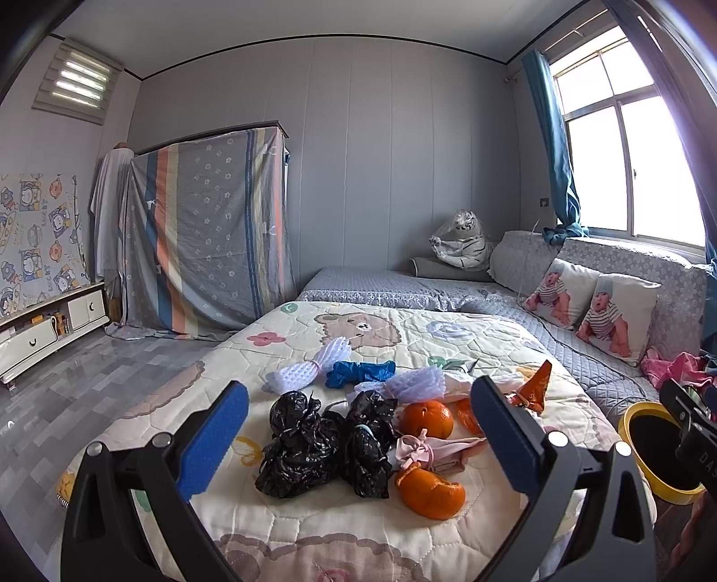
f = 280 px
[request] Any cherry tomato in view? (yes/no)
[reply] no
[request] Locate the striped covered wardrobe and estimate the distance from the camera (metres). It may not be in the frame, in which case answer not visible.
[reply] (206, 251), 1.88 m
